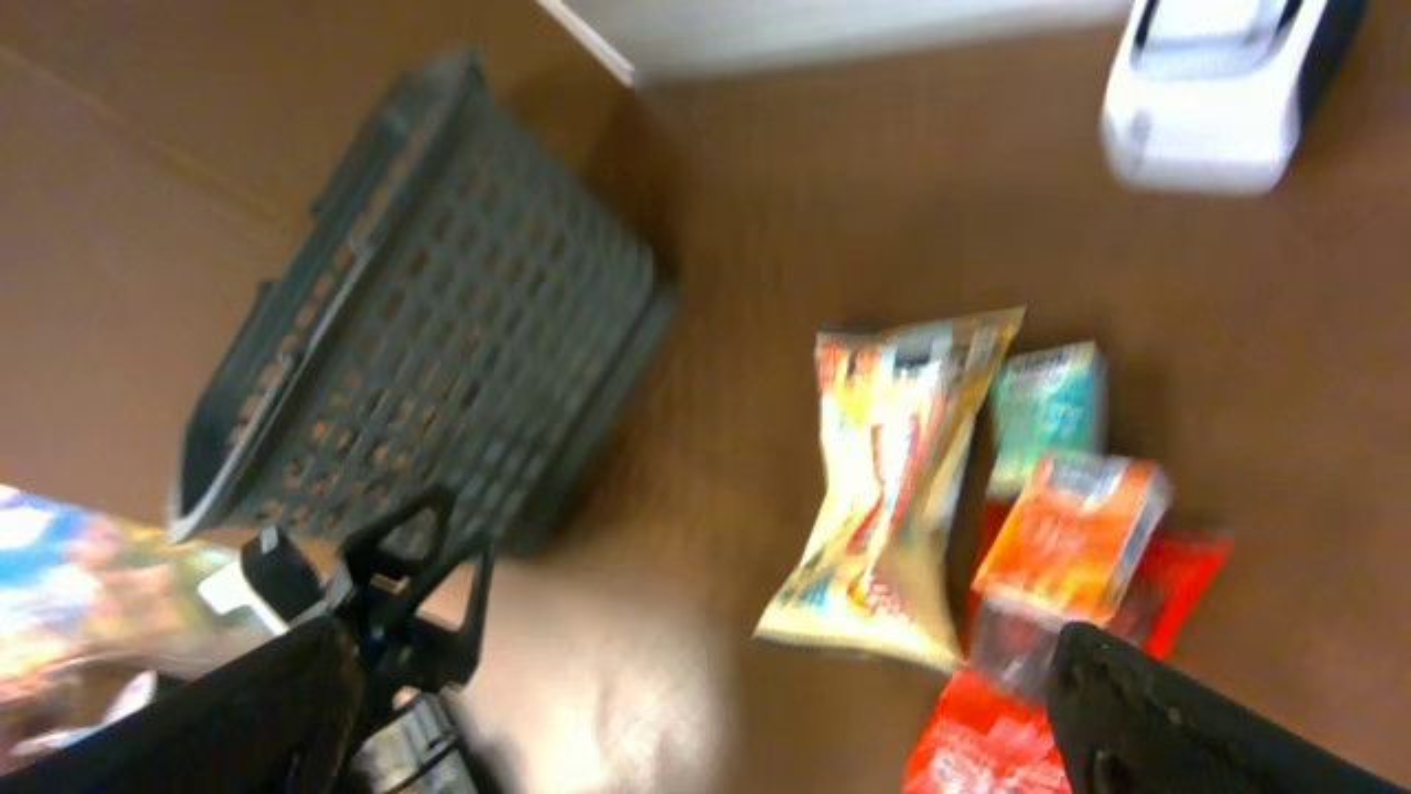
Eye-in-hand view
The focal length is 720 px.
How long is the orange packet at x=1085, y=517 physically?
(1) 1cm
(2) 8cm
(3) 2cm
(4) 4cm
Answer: 2
